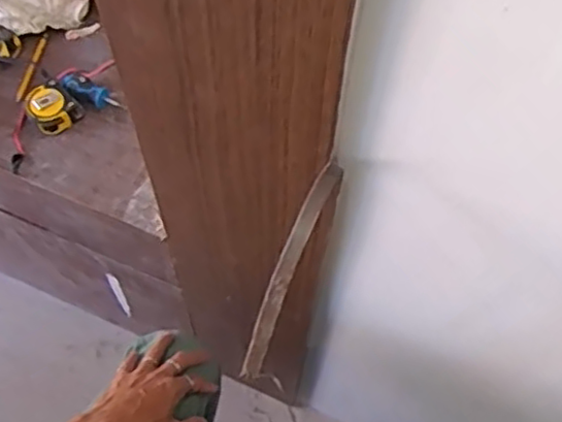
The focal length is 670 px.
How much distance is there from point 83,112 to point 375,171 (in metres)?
0.53

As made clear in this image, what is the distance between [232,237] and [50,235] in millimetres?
452

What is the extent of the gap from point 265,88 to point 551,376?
475mm

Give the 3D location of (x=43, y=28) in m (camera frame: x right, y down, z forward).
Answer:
(-0.354, -0.273, 0.980)

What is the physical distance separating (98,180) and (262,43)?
514 millimetres

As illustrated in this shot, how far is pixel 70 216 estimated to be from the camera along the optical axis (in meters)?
0.93

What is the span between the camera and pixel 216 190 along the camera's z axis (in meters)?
0.66

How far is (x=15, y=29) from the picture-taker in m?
0.97

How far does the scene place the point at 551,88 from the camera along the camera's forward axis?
0.39 metres

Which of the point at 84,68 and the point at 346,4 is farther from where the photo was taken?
the point at 84,68

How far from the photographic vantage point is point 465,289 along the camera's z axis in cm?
64.8

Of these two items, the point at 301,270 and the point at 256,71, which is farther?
the point at 301,270

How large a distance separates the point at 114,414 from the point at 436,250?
342mm

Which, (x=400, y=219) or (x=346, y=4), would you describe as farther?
(x=400, y=219)

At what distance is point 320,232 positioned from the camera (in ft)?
2.09

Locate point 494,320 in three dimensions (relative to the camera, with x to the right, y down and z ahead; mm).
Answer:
(207, 106, 670)

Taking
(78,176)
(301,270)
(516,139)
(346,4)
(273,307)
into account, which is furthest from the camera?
(78,176)

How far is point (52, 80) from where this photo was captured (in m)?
0.93

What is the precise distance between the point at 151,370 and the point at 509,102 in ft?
1.54

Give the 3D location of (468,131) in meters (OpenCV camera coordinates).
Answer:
(0.123, -0.052, 0.452)

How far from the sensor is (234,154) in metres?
0.58

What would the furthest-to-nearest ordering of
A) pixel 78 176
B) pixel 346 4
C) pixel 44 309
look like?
1. pixel 44 309
2. pixel 78 176
3. pixel 346 4

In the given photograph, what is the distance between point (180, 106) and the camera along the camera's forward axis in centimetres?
55.4
